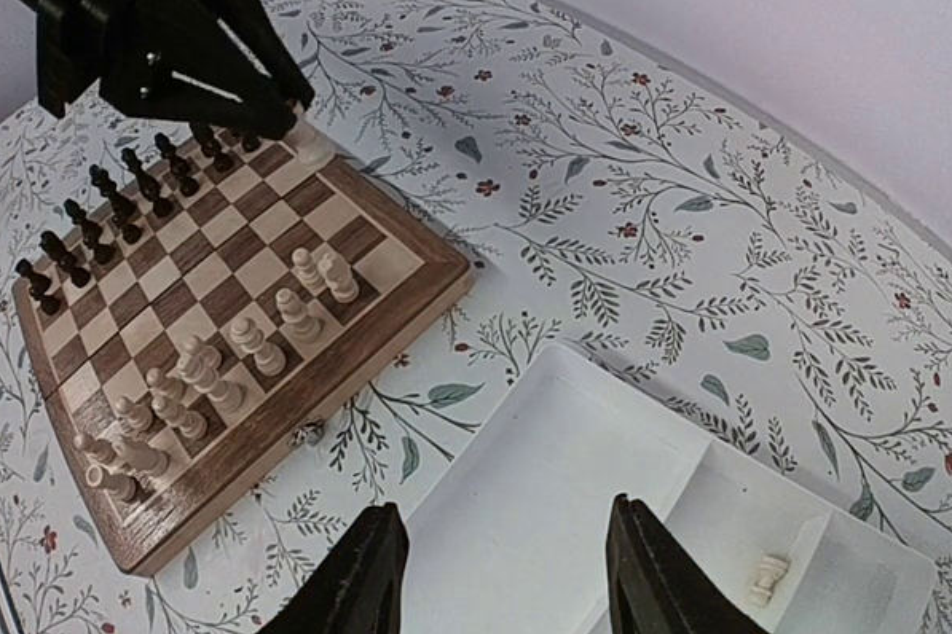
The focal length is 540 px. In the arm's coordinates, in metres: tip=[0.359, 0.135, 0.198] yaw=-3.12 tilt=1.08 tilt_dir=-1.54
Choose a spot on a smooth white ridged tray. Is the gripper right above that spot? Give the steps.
Smooth white ridged tray: at (509, 531)
Going straight down, the gripper lands at: (511, 570)
Gap right in the picture ≈ -0.002 m
Gap up in the picture ≈ 0.022 m
Picture right, in the arm's axes = (cos(yaw), sin(yaw)) = (cos(-3.12), sin(-3.12)) = (-1.000, -0.022)
Picture up, in the arm's axes = (-sin(yaw), cos(yaw)) = (0.022, -1.000)
Move = gap right * picture right + gap up * picture up = -0.002 * (-1.000, -0.022) + 0.022 * (0.022, -1.000) = (0.002, -0.022) m
New position = tip + move = (0.359, 0.135) + (0.002, -0.022) = (0.361, 0.113) m
Distance to move = sqrt(0.002^2 + (-0.022)^2) = 0.022 m
Lined up (within 0.02 m)? 0.022 >= 0.02, so no
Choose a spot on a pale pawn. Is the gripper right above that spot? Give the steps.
Pale pawn: at (306, 328)
Going straight down, the gripper lands at: (511, 570)
Gap right in the picture ≈ -0.114 m
Gap up in the picture ≈ 0.130 m
Picture right, in the arm's axes = (cos(yaw), sin(yaw)) = (cos(-3.12), sin(-3.12)) = (-1.000, -0.022)
Picture up, in the arm's axes = (-sin(yaw), cos(yaw)) = (0.022, -1.000)
Move = gap right * picture right + gap up * picture up = -0.114 * (-1.000, -0.022) + 0.130 * (0.022, -1.000) = (0.117, -0.127) m
New position = tip + move = (0.359, 0.135) + (0.117, -0.127) = (0.476, 0.008) m
Distance to move = sqrt(0.117^2 + (-0.127)^2) = 0.173 m
Lined up (within 0.02 m)? 0.173 >= 0.02, so no
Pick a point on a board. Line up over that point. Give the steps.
Board: at (208, 265)
Going straight down, the gripper lands at: (511, 570)
Gap right in the picture ≈ -0.203 m
Gap up in the picture ≈ 0.183 m
Picture right, in the arm's axes = (cos(yaw), sin(yaw)) = (cos(-3.12), sin(-3.12)) = (-1.000, -0.022)
Picture up, in the arm's axes = (-sin(yaw), cos(yaw)) = (0.022, -1.000)
Move = gap right * picture right + gap up * picture up = -0.203 * (-1.000, -0.022) + 0.183 * (0.022, -1.000) = (0.207, -0.179) m
New position = tip + move = (0.359, 0.135) + (0.207, -0.179) = (0.566, -0.044) m
Distance to move = sqrt(0.207^2 + (-0.179)^2) = 0.274 m
Lined up before the move (within 0.02 m)? 0.274 >= 0.02, so no
